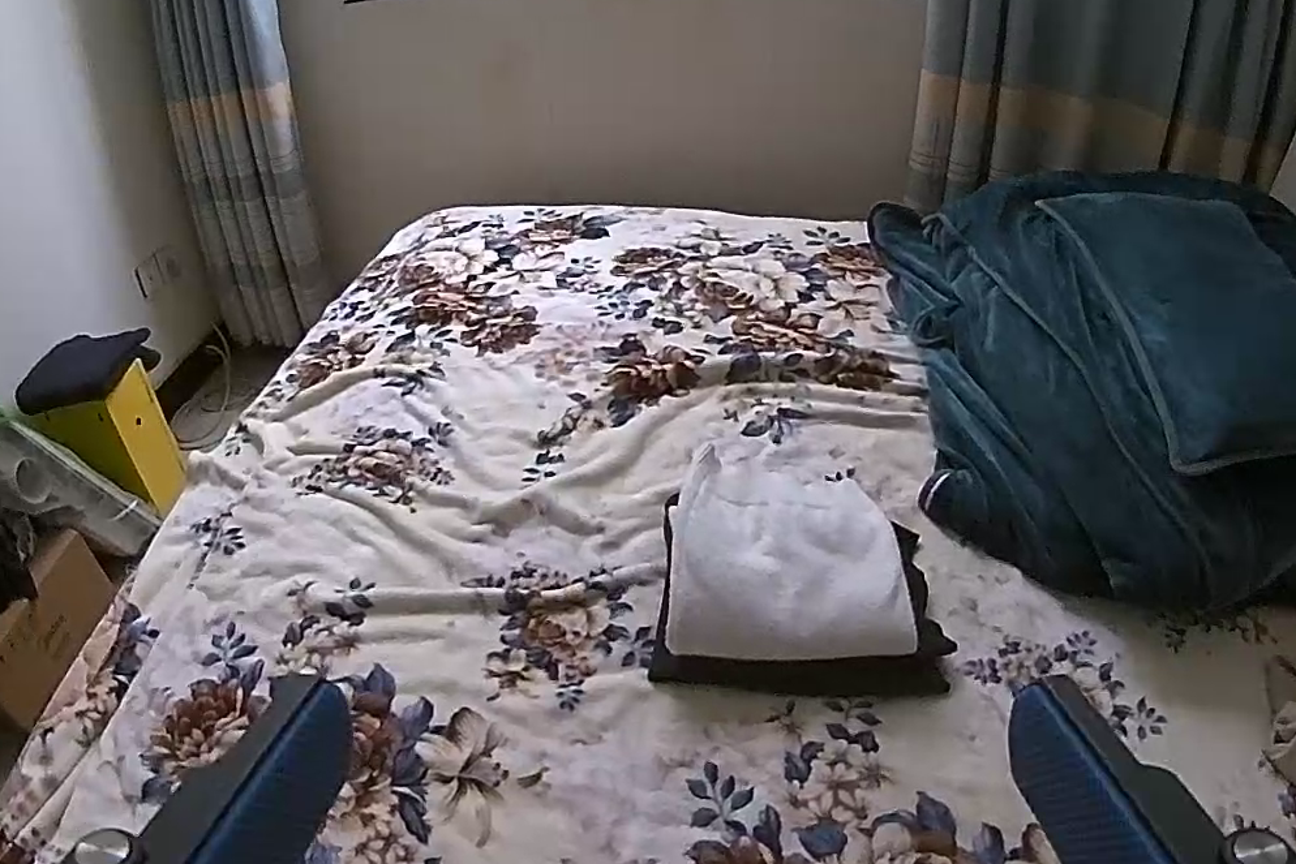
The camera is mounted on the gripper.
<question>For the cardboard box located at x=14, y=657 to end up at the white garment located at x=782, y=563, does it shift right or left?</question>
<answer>right</answer>
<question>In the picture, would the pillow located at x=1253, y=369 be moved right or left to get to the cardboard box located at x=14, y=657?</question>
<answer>left</answer>
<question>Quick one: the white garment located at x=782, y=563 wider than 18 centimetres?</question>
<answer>yes</answer>
